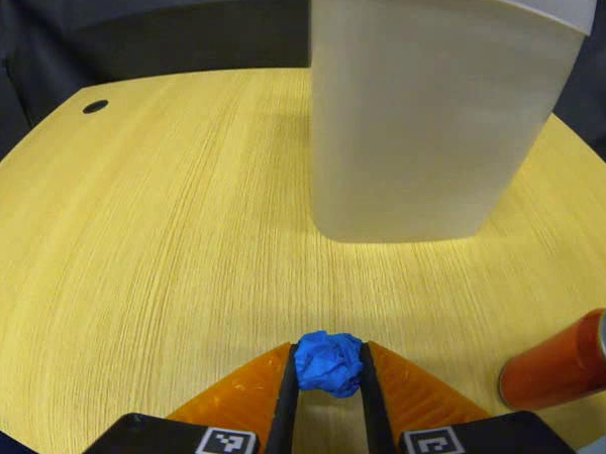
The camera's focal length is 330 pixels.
Between the surface at (265, 297) and the surface at (501, 433), which is at greater depth?
The surface at (265, 297)
What distance separates the surface at (557, 280) from the camera? [centimeters]
22.7 centimetres
I want to know how far the surface at (129, 268) is from the camera. [centimeters]
24.3 centimetres
Is the surface at (247, 205) less than 40 centimetres away from where the picture was taken? Answer yes or no.
Yes
